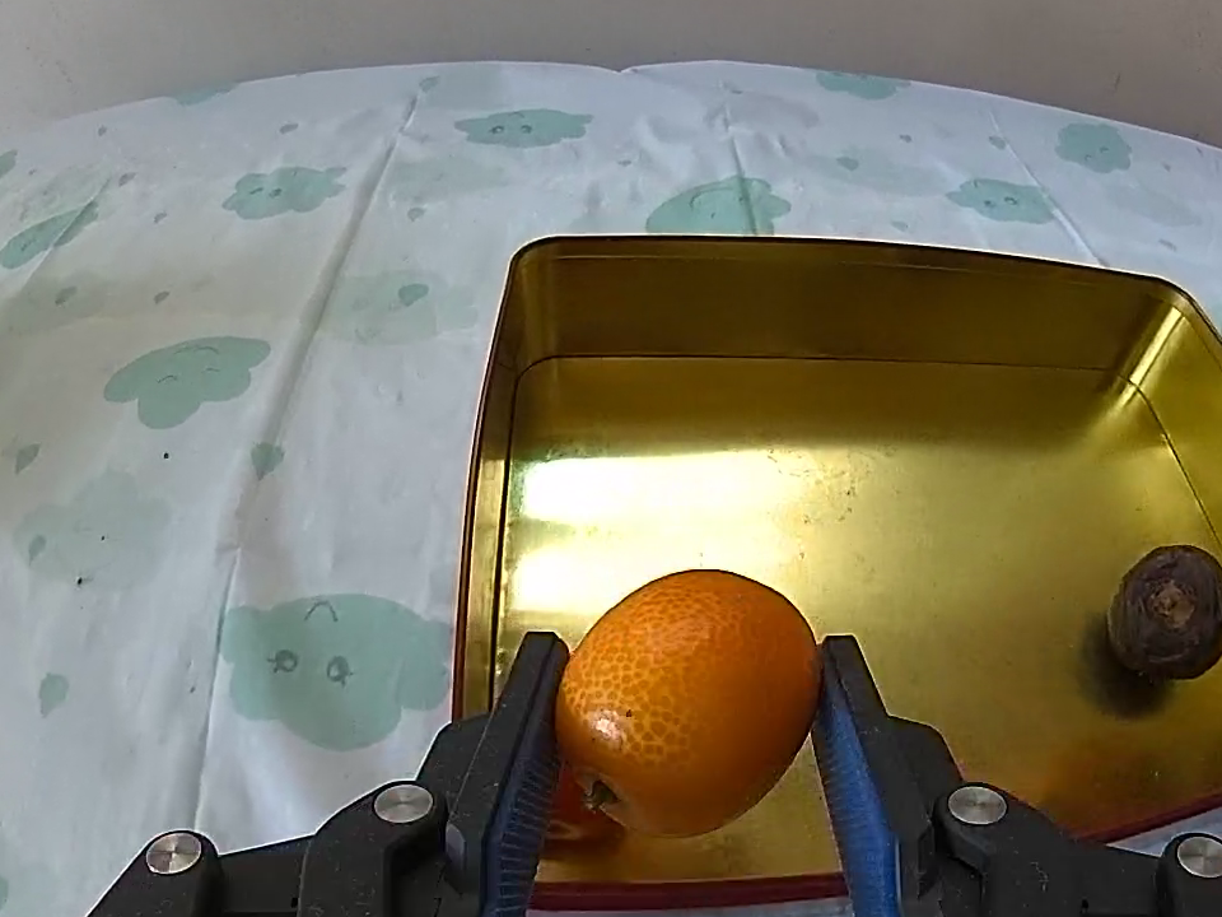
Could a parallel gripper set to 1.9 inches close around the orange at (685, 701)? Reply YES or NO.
YES

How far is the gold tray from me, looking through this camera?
9.7 inches

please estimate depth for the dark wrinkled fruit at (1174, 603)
7.2 inches

